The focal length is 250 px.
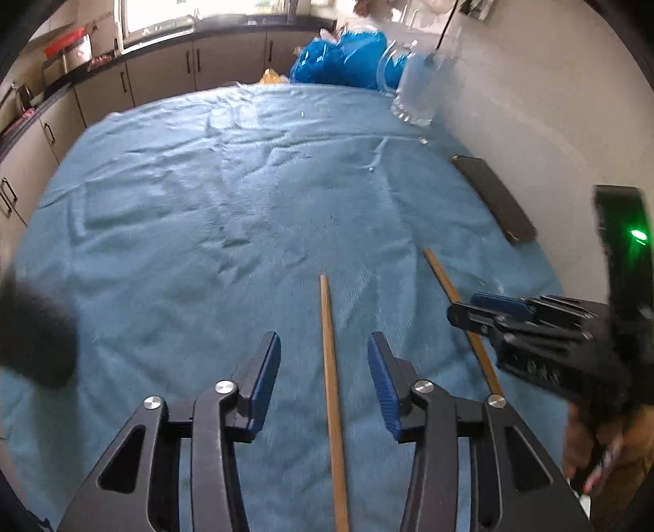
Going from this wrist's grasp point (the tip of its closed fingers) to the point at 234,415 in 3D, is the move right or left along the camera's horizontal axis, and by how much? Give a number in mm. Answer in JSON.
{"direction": "left", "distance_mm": 29}

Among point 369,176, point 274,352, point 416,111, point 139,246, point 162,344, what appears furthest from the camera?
point 416,111

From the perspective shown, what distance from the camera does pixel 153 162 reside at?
0.219 meters

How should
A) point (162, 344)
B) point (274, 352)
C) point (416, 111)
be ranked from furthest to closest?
point (416, 111) → point (162, 344) → point (274, 352)

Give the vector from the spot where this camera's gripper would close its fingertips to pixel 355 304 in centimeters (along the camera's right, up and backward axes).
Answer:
(2.2, 1.3, -4.6)

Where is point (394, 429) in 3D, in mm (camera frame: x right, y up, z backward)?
(22, -50, -67)

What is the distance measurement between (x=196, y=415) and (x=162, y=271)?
13.9cm

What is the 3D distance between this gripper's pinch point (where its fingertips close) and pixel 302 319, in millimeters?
37

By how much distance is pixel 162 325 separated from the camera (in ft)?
0.468

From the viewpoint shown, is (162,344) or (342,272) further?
(342,272)

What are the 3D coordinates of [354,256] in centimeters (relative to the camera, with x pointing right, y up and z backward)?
(2.4, 1.4, -19.8)

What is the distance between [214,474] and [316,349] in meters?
0.117

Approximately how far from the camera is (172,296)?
0.507ft

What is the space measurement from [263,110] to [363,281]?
291 millimetres

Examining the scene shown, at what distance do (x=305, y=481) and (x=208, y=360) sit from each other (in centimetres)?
9.6

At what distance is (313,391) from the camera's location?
0.142 meters

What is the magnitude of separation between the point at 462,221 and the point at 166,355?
30.3 centimetres

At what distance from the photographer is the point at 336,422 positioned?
0.133 m

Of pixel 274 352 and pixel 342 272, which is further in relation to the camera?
pixel 342 272

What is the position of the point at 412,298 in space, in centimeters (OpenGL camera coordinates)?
(6.8, -1.9, -18.7)

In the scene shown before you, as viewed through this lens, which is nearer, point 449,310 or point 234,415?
point 234,415

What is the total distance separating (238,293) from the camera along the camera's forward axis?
0.544ft

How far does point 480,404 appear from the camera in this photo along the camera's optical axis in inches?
2.67

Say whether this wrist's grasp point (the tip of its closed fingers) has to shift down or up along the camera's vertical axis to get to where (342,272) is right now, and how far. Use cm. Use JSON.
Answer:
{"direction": "up", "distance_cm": 3.6}

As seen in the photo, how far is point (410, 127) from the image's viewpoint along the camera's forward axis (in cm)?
34.9

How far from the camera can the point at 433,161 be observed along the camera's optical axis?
0.302 m

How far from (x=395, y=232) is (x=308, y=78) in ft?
2.023
